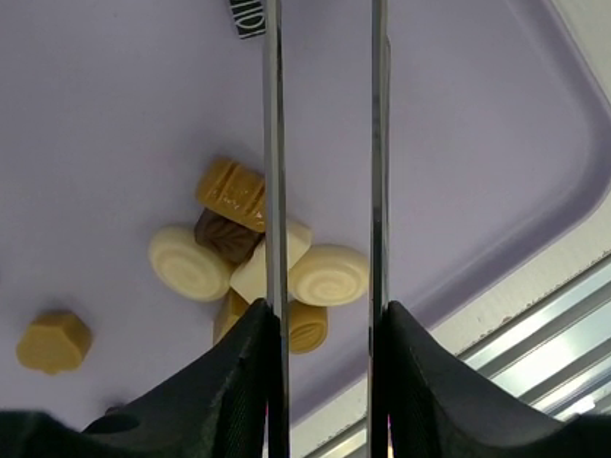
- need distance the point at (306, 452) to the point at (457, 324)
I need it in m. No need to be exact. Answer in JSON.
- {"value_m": 0.11}
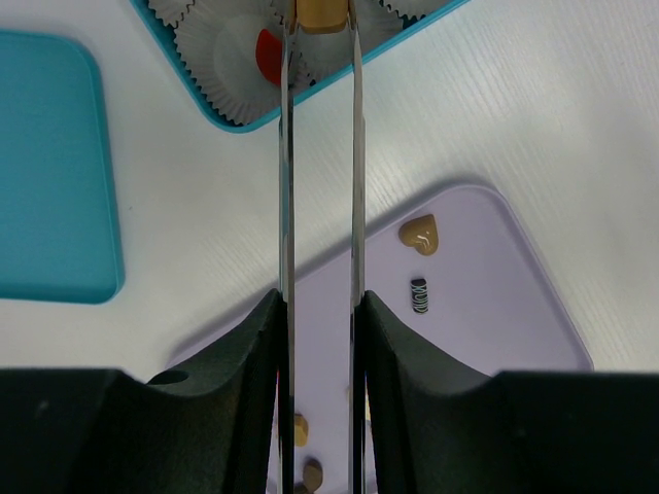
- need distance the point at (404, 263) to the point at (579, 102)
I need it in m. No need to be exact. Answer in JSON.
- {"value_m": 0.16}
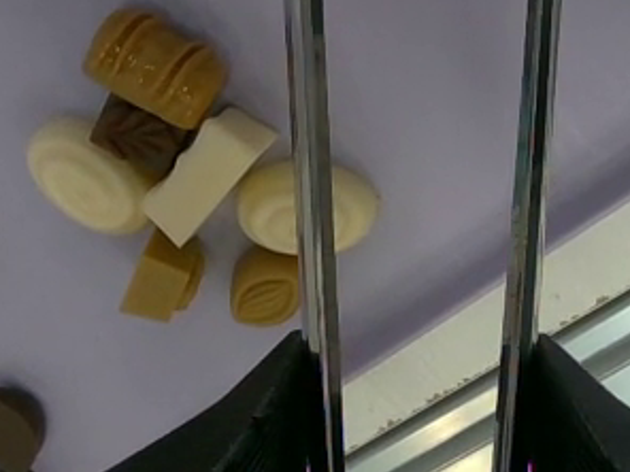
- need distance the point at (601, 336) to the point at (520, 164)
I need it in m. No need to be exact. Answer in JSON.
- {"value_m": 0.06}
